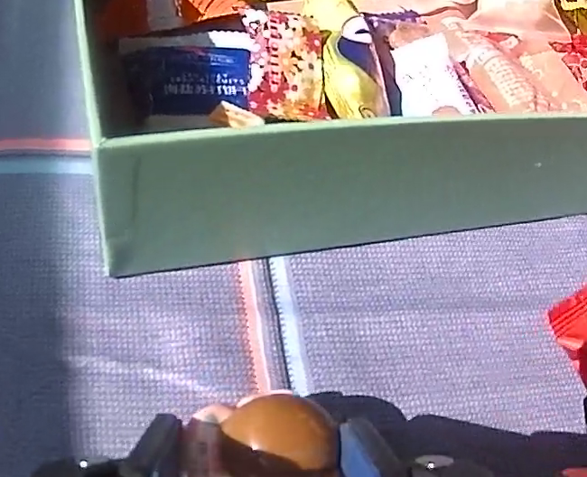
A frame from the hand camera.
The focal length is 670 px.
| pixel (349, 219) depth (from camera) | 0.213 m |
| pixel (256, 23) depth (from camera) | 0.245 m |
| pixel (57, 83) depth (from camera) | 0.251 m |
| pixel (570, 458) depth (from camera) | 0.196 m |
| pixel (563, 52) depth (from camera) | 0.293 m |
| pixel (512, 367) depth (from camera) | 0.213 m |
